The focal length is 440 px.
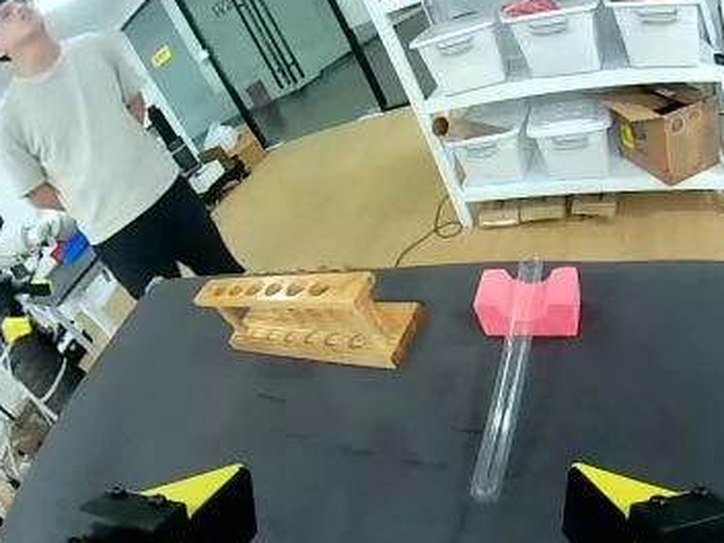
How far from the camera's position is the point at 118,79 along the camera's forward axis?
3.391 feet

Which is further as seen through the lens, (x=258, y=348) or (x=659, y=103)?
(x=659, y=103)

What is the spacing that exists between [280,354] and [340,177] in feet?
8.304

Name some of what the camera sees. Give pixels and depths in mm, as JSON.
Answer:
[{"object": "tube", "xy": [502, 406], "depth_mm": 291}]

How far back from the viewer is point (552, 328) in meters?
0.317

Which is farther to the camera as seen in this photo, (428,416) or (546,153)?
(546,153)

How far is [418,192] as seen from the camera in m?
2.248

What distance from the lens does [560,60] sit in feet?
3.806

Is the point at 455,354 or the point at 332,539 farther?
the point at 455,354

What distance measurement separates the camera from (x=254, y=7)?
3.347 metres

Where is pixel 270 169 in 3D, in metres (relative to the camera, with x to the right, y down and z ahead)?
(-0.843, -0.931, 3.842)

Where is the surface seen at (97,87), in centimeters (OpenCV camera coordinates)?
(-72.8, -51.1, 94.5)

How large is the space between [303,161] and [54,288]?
234.2 centimetres

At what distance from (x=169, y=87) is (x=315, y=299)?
515.9 cm

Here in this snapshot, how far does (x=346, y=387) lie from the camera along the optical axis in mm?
387

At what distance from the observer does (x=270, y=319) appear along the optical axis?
1.630ft

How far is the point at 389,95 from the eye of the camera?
352.1cm

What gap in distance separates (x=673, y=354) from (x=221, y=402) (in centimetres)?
44.5
